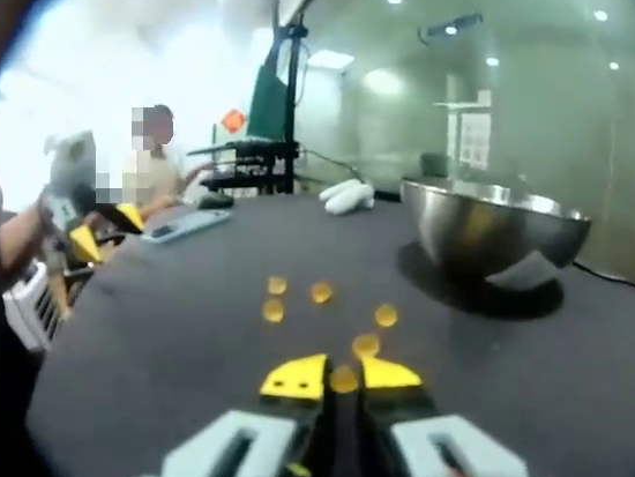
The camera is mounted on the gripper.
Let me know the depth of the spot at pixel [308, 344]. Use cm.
approx. 13.8cm
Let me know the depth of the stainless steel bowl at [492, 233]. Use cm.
approx. 12.1cm
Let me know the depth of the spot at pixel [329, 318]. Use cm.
approx. 16.4cm
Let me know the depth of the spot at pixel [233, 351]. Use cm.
approx. 13.0cm
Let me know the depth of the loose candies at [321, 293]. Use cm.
approx. 18.9cm
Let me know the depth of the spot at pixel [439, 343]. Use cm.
approx. 12.9cm
